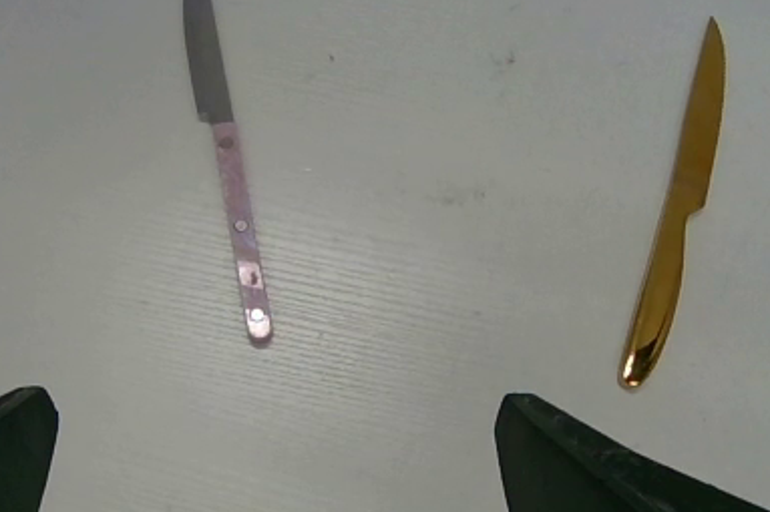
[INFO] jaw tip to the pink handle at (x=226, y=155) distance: 27 cm
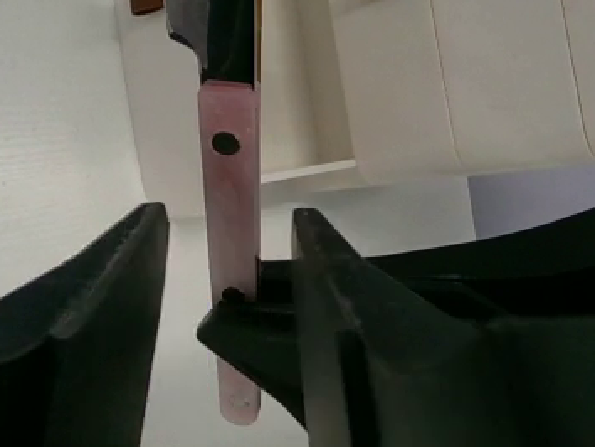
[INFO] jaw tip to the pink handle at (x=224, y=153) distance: 2 cm
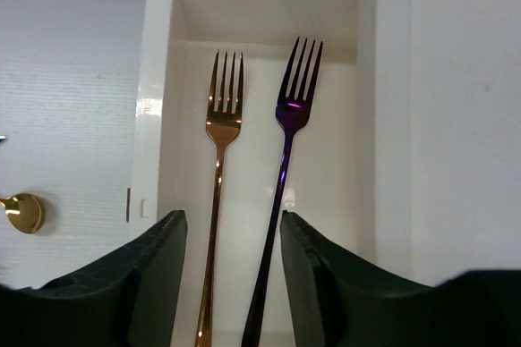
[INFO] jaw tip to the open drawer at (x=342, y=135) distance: 12 cm
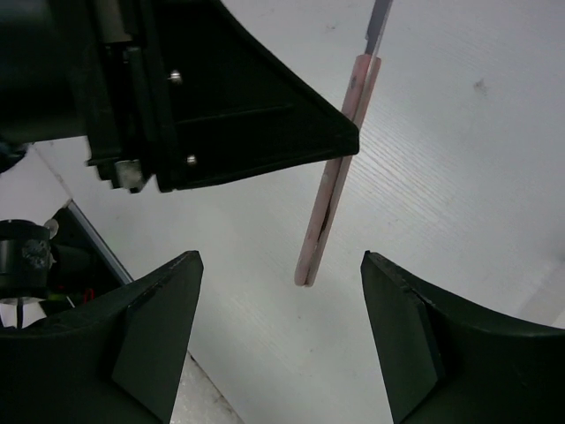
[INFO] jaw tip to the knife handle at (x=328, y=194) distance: 4 cm
